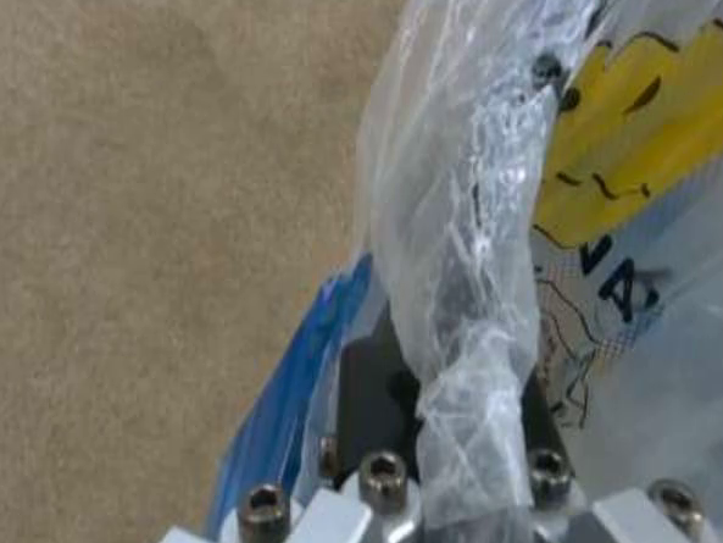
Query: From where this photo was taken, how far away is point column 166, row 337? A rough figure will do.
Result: 41 centimeters from the camera.
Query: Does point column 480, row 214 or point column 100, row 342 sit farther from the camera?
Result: Point column 100, row 342 lies farther out.
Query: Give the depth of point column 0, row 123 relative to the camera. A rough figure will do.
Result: The camera is 42 centimeters from point column 0, row 123.
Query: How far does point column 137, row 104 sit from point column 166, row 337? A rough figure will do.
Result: I get 14 centimeters.
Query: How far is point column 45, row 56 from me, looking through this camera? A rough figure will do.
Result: About 45 centimeters from the camera.
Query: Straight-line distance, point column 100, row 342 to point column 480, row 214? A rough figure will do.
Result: 35 centimeters
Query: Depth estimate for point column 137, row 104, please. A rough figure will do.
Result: It's roughly 46 centimeters from the lens.
